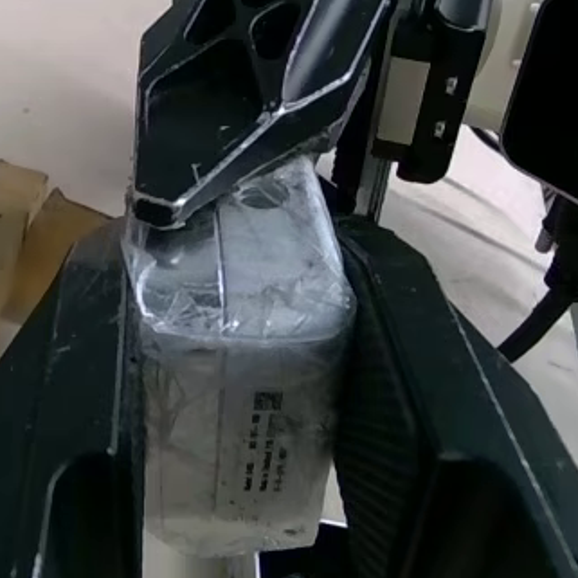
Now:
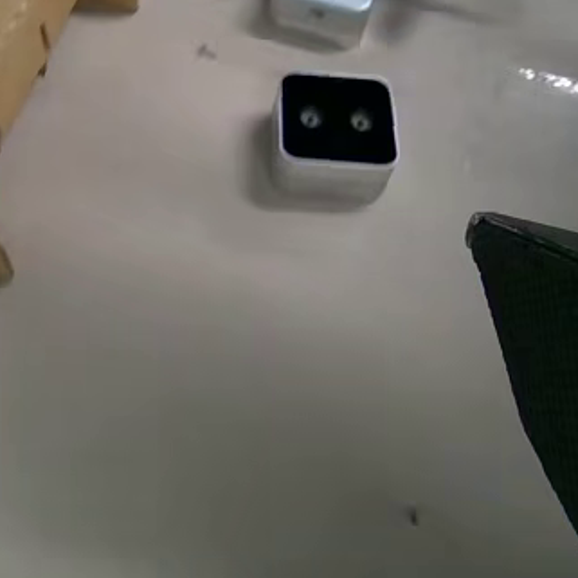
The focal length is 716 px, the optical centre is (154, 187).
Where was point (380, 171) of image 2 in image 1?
out of view
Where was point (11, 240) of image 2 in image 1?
out of view
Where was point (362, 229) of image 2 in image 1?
out of view
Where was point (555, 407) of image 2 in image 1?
on the gripper
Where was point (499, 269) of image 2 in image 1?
on the gripper
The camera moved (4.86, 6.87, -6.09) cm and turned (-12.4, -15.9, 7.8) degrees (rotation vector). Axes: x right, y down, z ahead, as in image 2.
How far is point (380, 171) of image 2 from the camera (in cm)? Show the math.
Same point in image 1: out of view, so can't triangulate
Depth by eye ~ 23.3 cm
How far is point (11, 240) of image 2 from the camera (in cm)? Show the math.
Same point in image 1: out of view, so can't triangulate
Depth by eye ~ 23.7 cm
